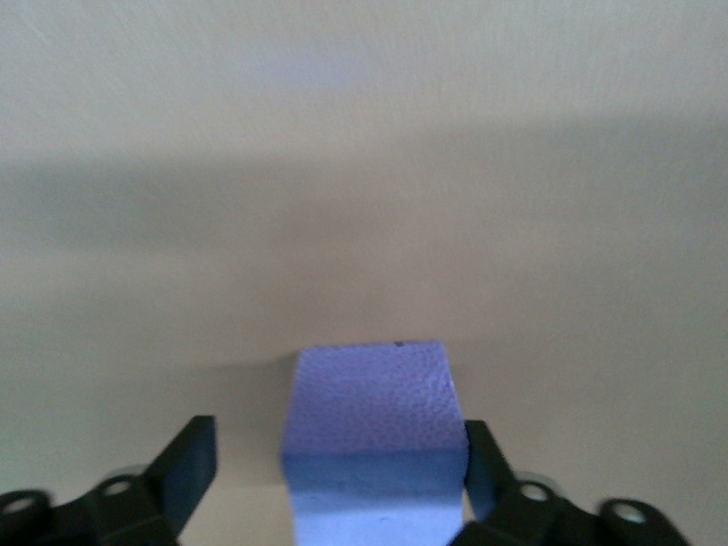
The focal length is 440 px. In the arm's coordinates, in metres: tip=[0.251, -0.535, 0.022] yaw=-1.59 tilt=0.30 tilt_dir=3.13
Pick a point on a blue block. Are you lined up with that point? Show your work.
Blue block: at (375, 454)
Spot straight below the gripper: (339, 444)
Error right in the picture ≈ 0.014 m
Error up in the picture ≈ 0.020 m (measured in the arm's xy plane; from this camera angle, the point appears below the landing spot)
Picture right, in the arm's axes = (cos(yaw), sin(yaw)) = (cos(-1.59), sin(-1.59)) = (-0.019, -1.000)
Picture up, in the arm's axes = (-sin(yaw), cos(yaw)) = (1.000, -0.019)
Move = error right × picture right + error up × picture up = 0.014 × (-0.019, -1.000) + 0.020 × (1.000, -0.019) = (0.020, -0.014) m
Target = tip + move = (0.251, -0.535) + (0.020, -0.014) = (0.271, -0.549) m
Length of the move = √(0.020² + (-0.014)²) = 0.024 m
Lined up (within 0.02 m)? 0.024 ≥ 0.02, so no
